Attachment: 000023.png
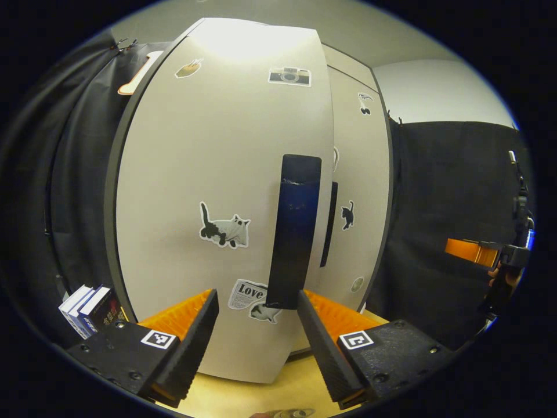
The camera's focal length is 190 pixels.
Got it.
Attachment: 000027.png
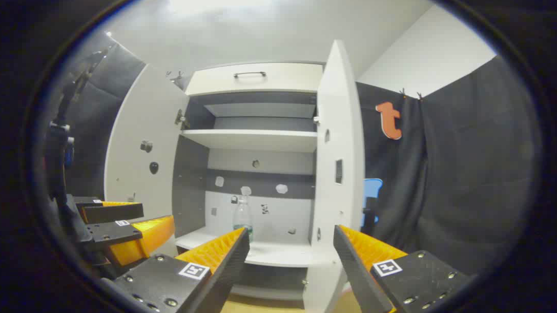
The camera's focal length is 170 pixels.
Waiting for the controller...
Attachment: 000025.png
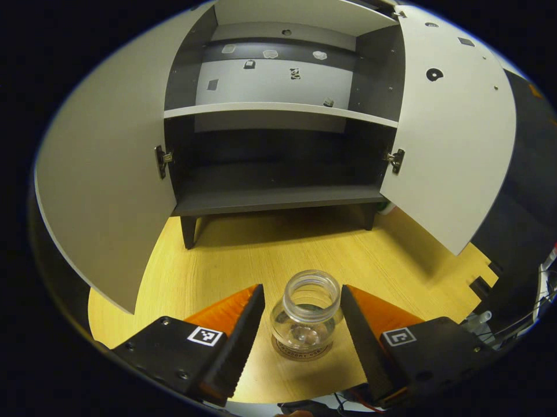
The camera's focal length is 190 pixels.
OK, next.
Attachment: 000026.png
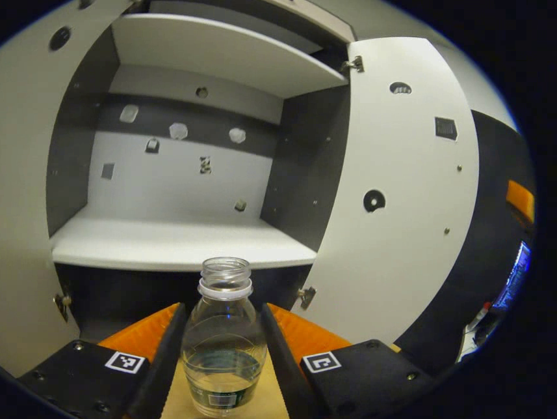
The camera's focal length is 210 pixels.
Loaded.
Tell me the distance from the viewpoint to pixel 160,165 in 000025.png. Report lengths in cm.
23.5 centimeters.
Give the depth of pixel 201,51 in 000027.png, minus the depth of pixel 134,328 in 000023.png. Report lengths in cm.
141.7 centimeters.
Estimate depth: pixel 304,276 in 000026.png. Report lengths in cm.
39.3 centimeters.
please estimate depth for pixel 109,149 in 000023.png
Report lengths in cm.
34.8 centimeters.
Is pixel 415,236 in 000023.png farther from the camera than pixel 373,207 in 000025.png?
Yes.
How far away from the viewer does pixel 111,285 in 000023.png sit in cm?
36.9 centimeters.
